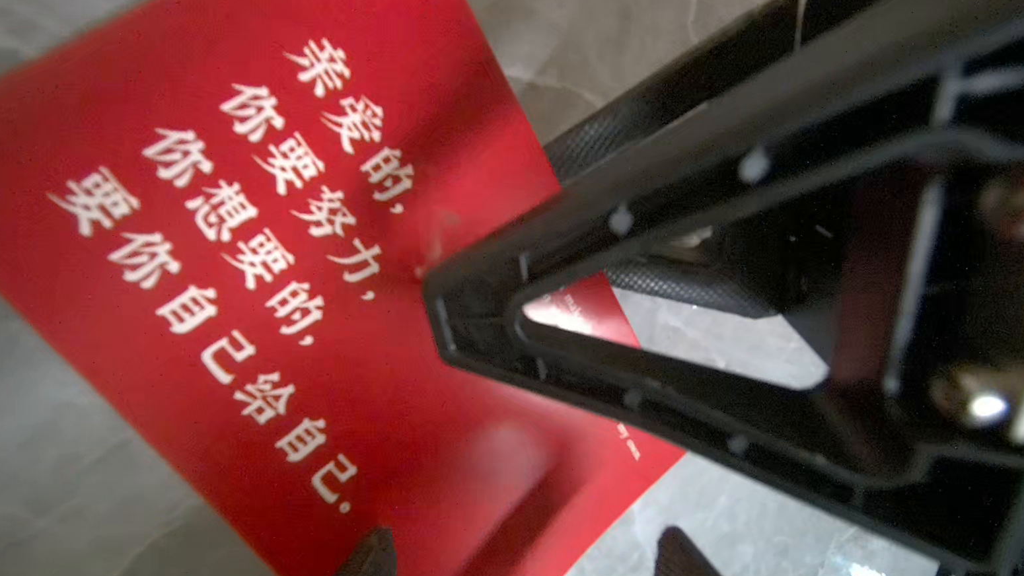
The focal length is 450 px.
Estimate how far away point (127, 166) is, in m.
0.08
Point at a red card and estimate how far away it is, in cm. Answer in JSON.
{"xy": [209, 189], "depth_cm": 8.3}
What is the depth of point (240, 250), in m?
0.09
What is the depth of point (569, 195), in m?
0.06
